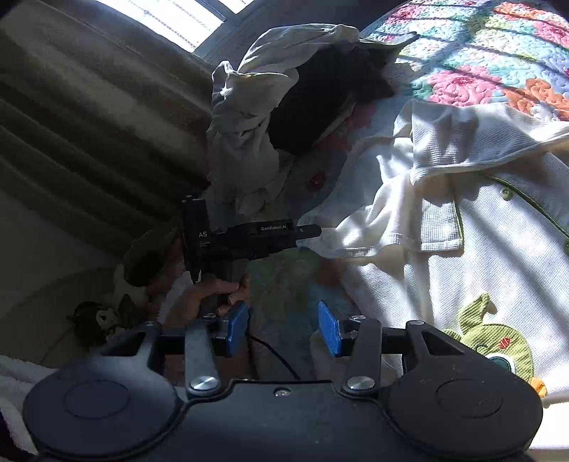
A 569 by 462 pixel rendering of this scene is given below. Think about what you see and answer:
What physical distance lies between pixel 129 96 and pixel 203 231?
0.758m

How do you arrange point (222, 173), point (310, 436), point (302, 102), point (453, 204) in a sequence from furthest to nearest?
point (222, 173)
point (302, 102)
point (453, 204)
point (310, 436)

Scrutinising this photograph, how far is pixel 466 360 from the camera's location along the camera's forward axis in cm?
5.6

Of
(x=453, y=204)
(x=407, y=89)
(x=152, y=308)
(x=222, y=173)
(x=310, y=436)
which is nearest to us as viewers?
(x=310, y=436)

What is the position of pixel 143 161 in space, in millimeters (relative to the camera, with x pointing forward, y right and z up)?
(903, -541, 339)

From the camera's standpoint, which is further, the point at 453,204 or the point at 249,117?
the point at 249,117

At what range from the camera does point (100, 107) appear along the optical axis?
651mm

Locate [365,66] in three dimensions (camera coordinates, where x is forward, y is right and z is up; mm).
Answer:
(464, 186, 399)

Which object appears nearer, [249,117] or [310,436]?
[310,436]

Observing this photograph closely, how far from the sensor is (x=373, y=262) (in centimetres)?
33.6

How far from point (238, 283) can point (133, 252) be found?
668 mm

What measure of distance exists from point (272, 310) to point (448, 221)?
0.301 m

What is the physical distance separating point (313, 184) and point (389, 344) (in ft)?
1.468

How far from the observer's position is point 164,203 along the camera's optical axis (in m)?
1.052

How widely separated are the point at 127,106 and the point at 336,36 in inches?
27.23

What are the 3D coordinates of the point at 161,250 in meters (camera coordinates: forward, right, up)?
(0.812, -0.391, -0.009)

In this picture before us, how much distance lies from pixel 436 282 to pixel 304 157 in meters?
0.404

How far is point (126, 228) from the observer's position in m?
1.108

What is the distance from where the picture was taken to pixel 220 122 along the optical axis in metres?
0.526

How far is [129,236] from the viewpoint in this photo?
1.148 metres

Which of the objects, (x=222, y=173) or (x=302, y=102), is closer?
(x=302, y=102)

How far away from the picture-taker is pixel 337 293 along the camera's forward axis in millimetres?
359

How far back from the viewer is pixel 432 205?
30.1cm
